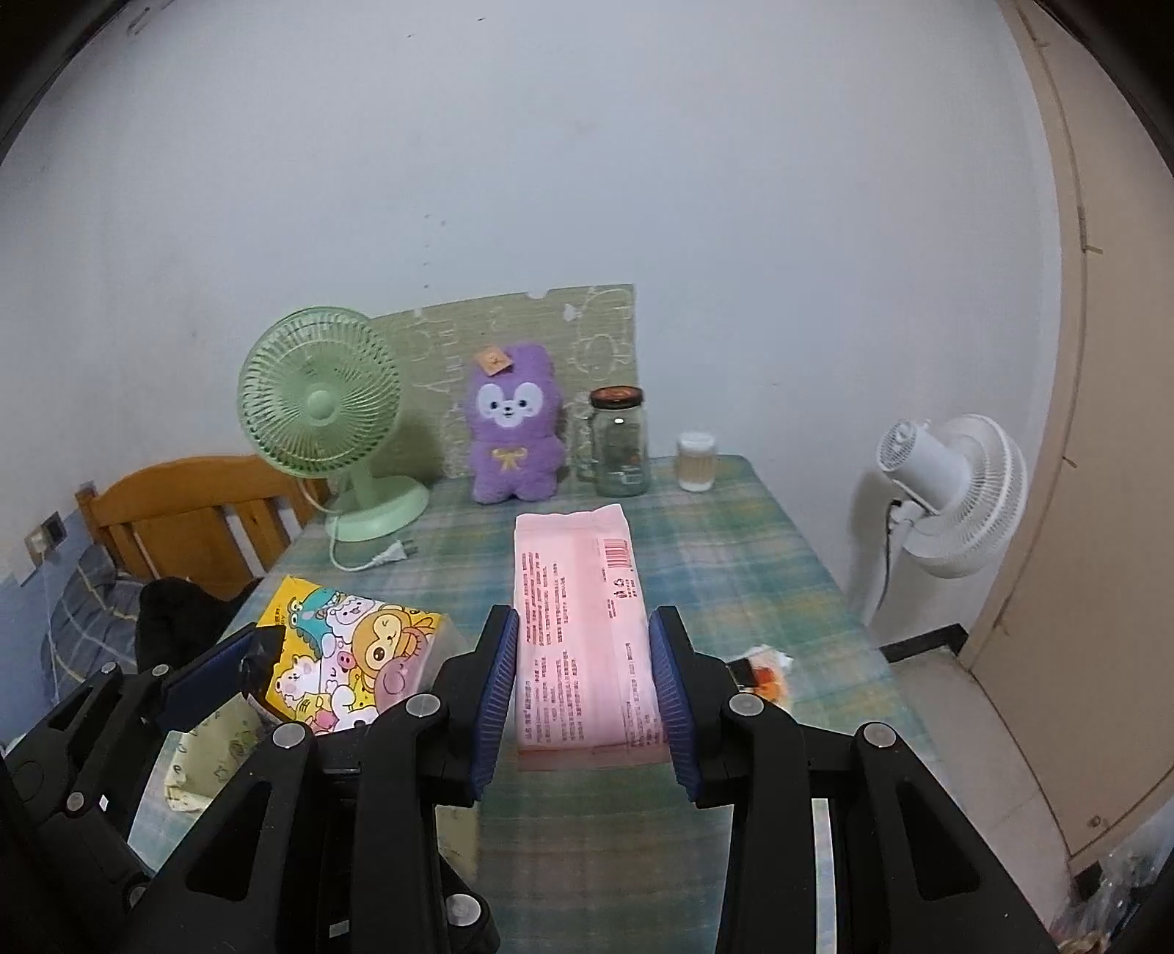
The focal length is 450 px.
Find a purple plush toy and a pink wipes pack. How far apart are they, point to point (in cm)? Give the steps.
Purple plush toy: pixel (515, 455), depth: about 60.3 cm
Pink wipes pack: pixel (585, 693), depth: about 10.9 cm
Offset in the image plane: about 14.7 cm
Depth offset = 60.3 - 10.9 = 49.4 cm
Total distance = sqrt(offset in the image plane^2 + depth offset^2) = sqrt(14.7^2 + 49.4^2) = 51.5 cm
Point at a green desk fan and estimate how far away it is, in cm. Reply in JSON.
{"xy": [320, 379], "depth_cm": 44.6}
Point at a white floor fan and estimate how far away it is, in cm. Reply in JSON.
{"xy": [960, 472], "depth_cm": 53.3}
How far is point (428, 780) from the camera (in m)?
0.06
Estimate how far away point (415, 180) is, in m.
0.50
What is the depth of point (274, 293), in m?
0.56
